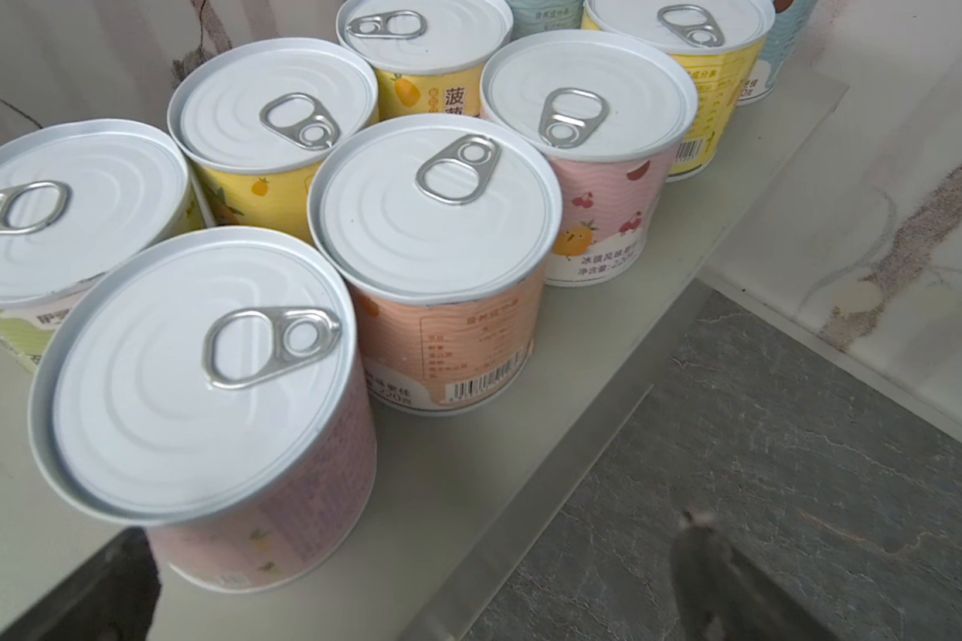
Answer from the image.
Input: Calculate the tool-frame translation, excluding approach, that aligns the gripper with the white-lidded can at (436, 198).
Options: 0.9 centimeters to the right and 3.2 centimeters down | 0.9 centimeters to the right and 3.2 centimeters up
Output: 0.9 centimeters to the right and 3.2 centimeters up
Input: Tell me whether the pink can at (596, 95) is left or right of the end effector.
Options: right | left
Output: right
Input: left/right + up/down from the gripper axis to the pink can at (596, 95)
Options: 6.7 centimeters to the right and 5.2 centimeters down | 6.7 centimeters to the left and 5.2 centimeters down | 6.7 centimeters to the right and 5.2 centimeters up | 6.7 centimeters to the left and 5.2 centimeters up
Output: 6.7 centimeters to the right and 5.2 centimeters up
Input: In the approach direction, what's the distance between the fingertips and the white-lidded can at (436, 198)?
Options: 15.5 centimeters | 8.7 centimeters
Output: 8.7 centimeters
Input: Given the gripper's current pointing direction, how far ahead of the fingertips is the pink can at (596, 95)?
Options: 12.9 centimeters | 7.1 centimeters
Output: 12.9 centimeters
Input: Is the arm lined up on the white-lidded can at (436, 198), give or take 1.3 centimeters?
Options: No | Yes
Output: No
